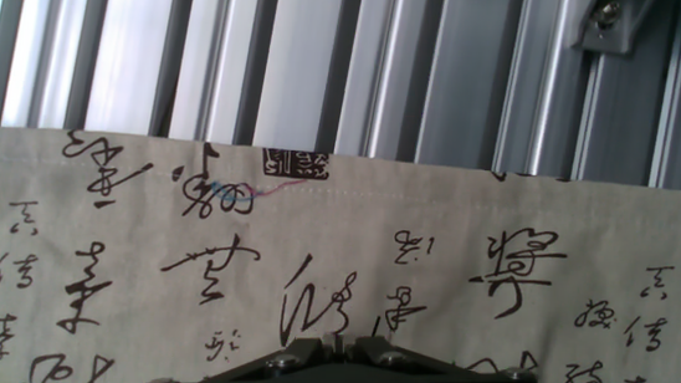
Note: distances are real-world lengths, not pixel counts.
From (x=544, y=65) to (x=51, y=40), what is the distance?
0.782 feet

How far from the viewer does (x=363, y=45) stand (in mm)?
274

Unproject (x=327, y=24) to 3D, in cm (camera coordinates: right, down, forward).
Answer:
(-0.6, -8.1, 27.3)

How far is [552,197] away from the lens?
27.0 centimetres

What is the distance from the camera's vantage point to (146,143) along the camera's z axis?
0.268 meters

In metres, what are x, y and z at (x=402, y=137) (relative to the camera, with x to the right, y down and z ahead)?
(0.030, -0.026, 0.274)

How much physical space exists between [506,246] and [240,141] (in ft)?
0.454

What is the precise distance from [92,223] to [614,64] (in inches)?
10.36

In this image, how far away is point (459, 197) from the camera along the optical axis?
0.884ft

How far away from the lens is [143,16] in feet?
0.892

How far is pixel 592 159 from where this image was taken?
27.4cm

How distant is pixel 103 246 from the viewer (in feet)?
0.880

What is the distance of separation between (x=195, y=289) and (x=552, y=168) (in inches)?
7.17

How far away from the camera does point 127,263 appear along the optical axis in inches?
10.57

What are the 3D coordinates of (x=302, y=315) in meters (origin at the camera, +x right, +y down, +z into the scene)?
(-0.018, 0.059, 0.270)

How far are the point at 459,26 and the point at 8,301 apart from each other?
0.252 m

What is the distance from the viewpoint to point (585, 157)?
0.274 meters
